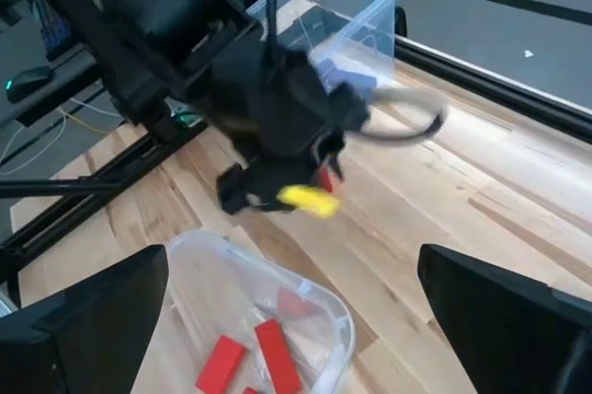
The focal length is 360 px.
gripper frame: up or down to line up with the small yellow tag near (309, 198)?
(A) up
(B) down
B
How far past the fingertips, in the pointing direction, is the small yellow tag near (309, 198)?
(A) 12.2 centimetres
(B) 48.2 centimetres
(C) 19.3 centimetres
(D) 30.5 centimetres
C
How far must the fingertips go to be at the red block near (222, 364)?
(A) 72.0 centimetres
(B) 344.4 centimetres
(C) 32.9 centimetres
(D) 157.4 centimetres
C
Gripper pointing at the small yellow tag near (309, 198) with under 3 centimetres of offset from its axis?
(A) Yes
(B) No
B
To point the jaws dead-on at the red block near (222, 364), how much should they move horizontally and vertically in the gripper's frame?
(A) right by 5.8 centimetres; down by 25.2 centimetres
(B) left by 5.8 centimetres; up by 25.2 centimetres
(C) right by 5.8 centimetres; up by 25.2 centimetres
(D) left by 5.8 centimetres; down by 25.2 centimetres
D
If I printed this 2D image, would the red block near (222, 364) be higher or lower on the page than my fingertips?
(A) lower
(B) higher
A
